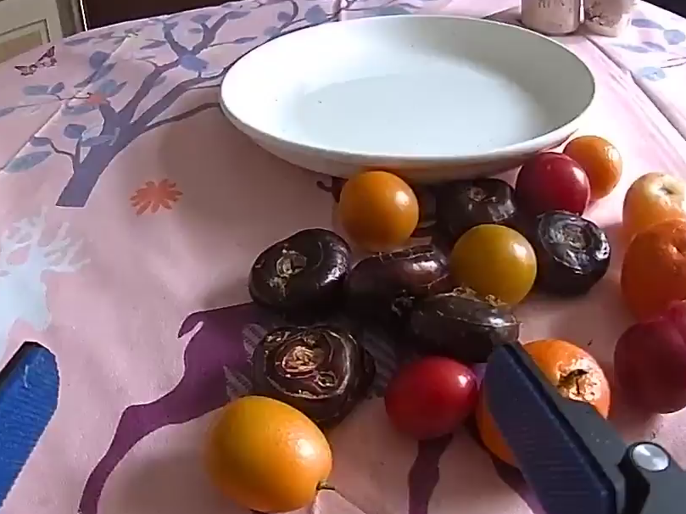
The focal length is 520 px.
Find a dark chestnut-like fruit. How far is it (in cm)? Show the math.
Location: (317, 370)
Edge pixels: (259, 342), (365, 393)
Size in pixels = √((365 − 259)² + (393 − 342)²) = 118 px
Real size ≈ 4.2 cm
Distance from the camera = focal length × real size / size in pixels = 520 × 4.2 / 118 = 18.5 cm
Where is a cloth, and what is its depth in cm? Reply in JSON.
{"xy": [86, 209], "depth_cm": 31.3}
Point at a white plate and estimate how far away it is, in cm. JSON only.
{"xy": [426, 97], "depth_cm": 35.7}
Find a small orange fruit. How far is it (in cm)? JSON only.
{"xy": [270, 458], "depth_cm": 13.8}
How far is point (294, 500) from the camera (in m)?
0.137
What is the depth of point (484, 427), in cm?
14.7
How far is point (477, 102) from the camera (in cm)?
34.1
